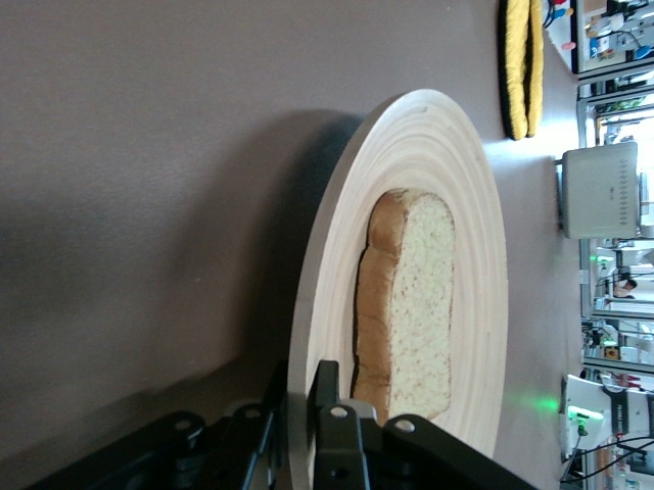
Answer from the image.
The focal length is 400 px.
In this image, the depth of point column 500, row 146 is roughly 55.1 cm.
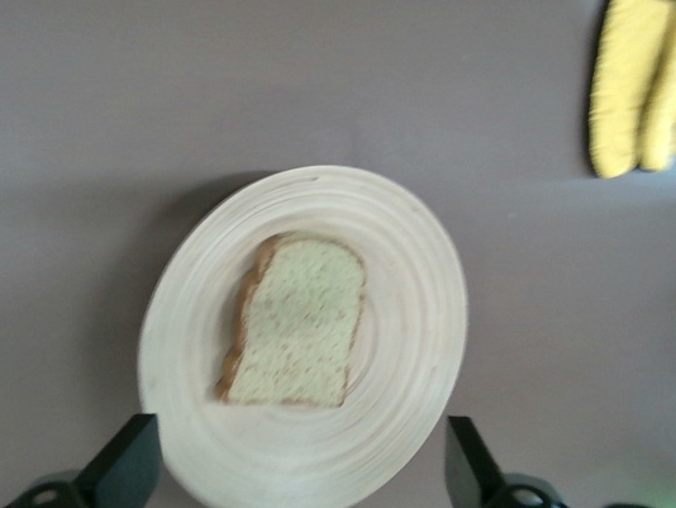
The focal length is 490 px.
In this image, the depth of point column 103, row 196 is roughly 34.8 cm.
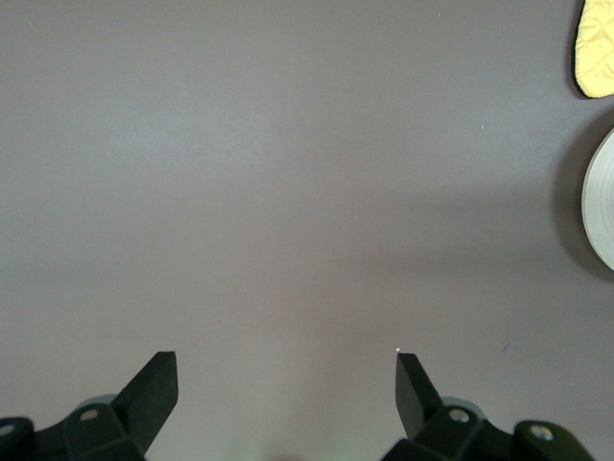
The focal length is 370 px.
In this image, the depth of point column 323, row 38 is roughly 56.2 cm.
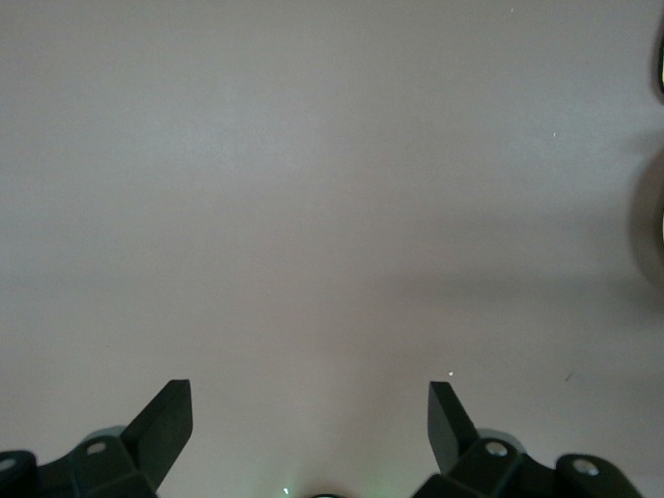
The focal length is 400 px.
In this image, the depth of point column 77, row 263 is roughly 65.5 cm.
